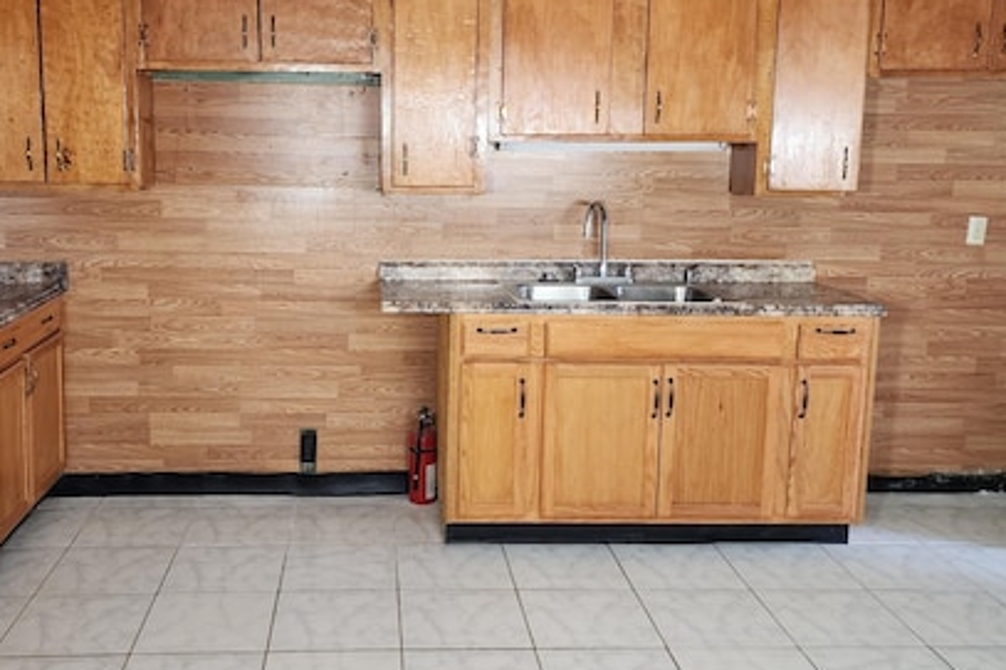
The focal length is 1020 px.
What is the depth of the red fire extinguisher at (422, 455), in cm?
403.5
